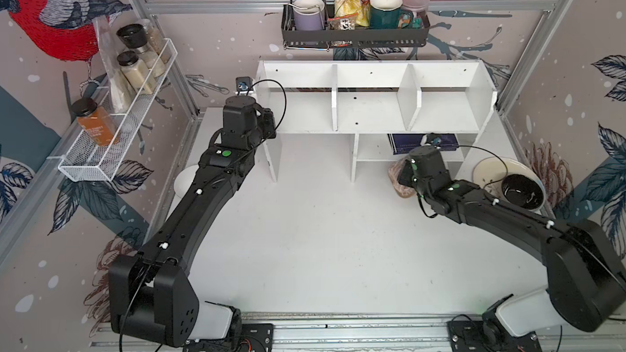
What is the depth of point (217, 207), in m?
0.529
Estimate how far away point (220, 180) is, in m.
0.538
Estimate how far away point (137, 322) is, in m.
0.427
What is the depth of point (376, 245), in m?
0.898
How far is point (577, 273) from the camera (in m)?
0.437
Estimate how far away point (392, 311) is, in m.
0.790
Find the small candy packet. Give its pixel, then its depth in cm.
(347, 22), 85.9 cm
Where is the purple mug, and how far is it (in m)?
(308, 14), 0.819 m
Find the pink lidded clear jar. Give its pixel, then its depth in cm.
(416, 1), 86.3 cm
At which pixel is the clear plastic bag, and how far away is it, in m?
(108, 45), 0.730 m
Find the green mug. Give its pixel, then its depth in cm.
(385, 9), 80.9 cm
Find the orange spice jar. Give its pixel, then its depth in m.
(96, 119), 0.664 m
